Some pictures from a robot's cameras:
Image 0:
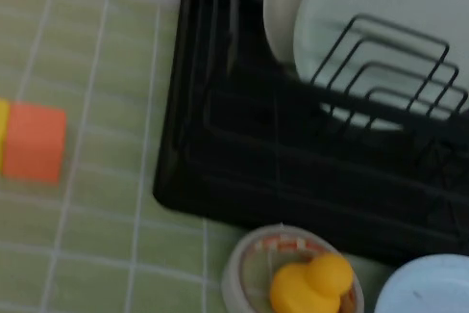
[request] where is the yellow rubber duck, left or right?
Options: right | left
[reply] right
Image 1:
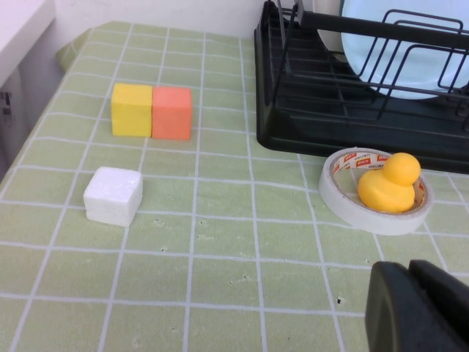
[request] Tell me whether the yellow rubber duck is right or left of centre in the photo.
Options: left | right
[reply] right
